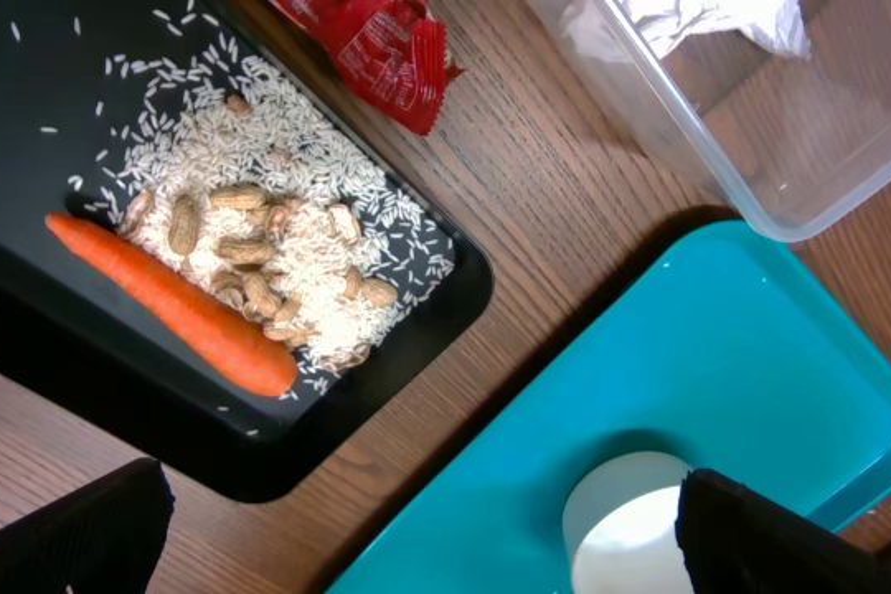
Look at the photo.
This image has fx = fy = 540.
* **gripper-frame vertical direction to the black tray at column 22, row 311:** down
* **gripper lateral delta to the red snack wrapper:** 0.7 inches to the left
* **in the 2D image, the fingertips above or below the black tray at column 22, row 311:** below
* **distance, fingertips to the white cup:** 11.2 inches
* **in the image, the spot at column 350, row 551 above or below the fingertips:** below
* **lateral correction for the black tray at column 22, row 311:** left
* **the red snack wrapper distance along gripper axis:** 6.4 inches
